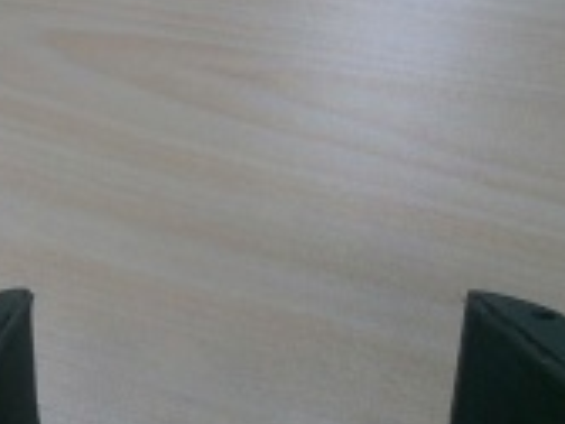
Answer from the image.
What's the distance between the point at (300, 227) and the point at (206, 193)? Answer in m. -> 0.021 meters
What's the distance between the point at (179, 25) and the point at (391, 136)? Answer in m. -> 0.065 meters
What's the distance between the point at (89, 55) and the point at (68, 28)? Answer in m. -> 0.014 meters
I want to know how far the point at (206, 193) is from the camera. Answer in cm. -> 15.2 centimeters
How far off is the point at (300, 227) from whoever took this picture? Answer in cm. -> 14.7 centimeters
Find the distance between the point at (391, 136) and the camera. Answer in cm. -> 16.5 centimeters
